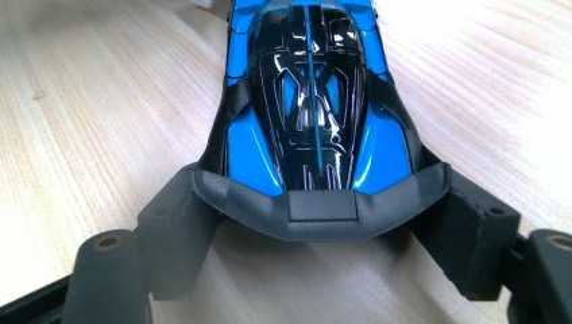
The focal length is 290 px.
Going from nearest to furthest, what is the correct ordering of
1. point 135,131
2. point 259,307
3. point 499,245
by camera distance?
point 499,245 < point 259,307 < point 135,131

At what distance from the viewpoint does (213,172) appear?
7.4 cm

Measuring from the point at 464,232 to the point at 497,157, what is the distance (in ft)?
0.233

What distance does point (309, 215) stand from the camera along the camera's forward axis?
64mm

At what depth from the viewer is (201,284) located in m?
0.095

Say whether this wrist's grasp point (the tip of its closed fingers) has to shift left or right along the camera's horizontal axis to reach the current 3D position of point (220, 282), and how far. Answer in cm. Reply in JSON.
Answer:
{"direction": "left", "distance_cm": 3.0}

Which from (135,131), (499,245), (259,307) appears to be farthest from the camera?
(135,131)

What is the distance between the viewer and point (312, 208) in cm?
6.4

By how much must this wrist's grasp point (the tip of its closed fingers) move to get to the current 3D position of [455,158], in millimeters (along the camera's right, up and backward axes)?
(60, 10, -5)

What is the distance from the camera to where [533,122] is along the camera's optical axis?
126 millimetres

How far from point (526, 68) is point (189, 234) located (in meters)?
0.171

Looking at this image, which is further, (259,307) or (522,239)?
(259,307)

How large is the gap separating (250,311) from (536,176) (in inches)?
4.67

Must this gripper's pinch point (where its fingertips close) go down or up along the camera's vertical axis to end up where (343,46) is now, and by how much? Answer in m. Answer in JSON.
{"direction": "up", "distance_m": 0.044}

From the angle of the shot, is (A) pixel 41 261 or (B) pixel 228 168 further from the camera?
(A) pixel 41 261

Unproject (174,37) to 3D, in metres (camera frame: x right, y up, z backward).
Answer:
(-0.059, 0.068, -0.158)

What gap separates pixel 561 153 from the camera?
0.389 feet

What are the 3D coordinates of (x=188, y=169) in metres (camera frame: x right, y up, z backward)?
(-0.028, -0.002, -0.084)

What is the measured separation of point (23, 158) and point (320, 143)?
125mm

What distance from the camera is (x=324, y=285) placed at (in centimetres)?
9.5

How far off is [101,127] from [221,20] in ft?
0.284

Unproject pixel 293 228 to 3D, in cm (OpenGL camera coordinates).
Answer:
(0.2, -1.4, -6.3)

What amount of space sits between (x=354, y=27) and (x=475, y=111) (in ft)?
0.244

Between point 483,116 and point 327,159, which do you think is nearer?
point 327,159

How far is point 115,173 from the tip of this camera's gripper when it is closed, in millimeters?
77

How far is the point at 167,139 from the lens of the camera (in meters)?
0.124

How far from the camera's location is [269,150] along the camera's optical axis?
7.7 centimetres
